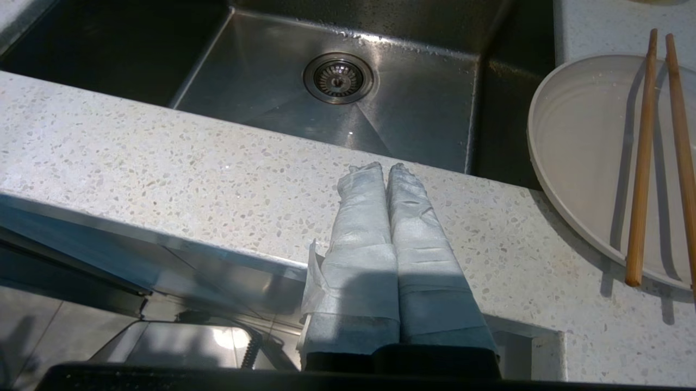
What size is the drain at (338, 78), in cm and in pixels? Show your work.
Actual size ≈ 11.9 cm
Endpoints: (303, 78), (372, 78)
Size in pixels = 372 − 303 = 69 px
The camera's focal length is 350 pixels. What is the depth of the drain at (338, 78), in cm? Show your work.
Depth = focal length × actual size / size in pixels = 350 × 11.9 / 69 = 60.4 cm
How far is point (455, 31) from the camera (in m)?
0.610
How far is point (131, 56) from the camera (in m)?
0.474
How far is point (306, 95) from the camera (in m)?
0.589
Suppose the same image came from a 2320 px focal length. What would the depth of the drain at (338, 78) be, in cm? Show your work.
Depth = focal length × actual size / size in pixels = 2320 × 11.9 / 69 = 400.1 cm
